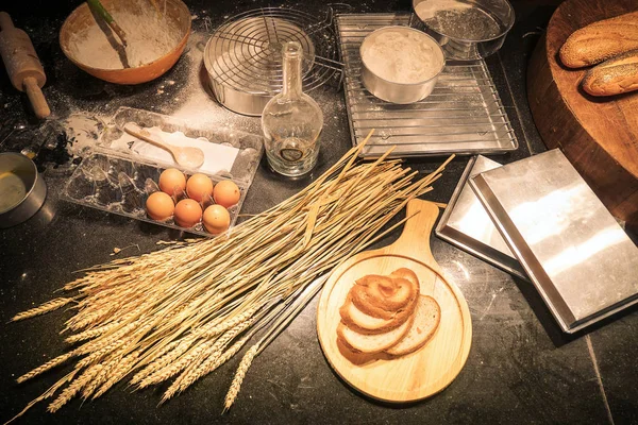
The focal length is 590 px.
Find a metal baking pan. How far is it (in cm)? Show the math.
Position in the image: (476, 223)
Edges: (460, 176), (517, 276)
Size in pixels = √((517 - 460)² + (276 - 176)²) = 115 px
Real size ≈ 18.7 cm
Depth = focal length × real size / size in pixels = 590 × 18.7 / 115 = 95.9 cm
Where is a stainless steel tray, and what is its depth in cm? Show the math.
Position in the image: (425, 119)
Edges: (345, 68), (517, 147)
Size in pixels = √((517 - 345)² + (147 - 68)²) = 189 px
Real size ≈ 34.2 cm
Depth = focal length × real size / size in pixels = 590 × 34.2 / 189 = 106.8 cm
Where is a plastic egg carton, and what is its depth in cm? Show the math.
Position in the image: (141, 174)
Edges: (67, 181), (261, 155)
Size in pixels = √((261 - 67)² + (181 - 155)²) = 196 px
Real size ≈ 32.3 cm
Depth = focal length × real size / size in pixels = 590 × 32.3 / 196 = 97.2 cm
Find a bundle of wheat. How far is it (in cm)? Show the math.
Position in the image: (221, 284)
Edges: (30, 405), (448, 159)
Size in pixels = √((448 - 30)² + (405 - 159)²) = 485 px
Real size ≈ 69.5 cm
Depth = focal length × real size / size in pixels = 590 × 69.5 / 485 = 84.5 cm
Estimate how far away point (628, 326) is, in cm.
92.3
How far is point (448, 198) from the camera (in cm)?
101.0
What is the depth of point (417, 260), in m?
0.916
